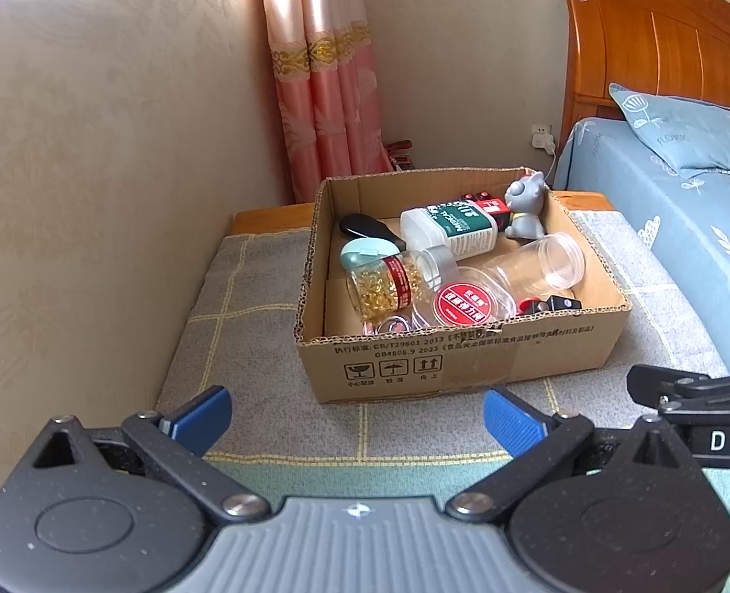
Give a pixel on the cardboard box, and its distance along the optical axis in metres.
(467, 360), 0.267 m

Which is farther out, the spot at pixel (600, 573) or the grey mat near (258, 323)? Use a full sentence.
When the spot at pixel (600, 573) and the grey mat near (258, 323) are compared by camera distance, the farther is the grey mat near (258, 323).

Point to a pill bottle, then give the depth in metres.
(386, 289), 0.316 m

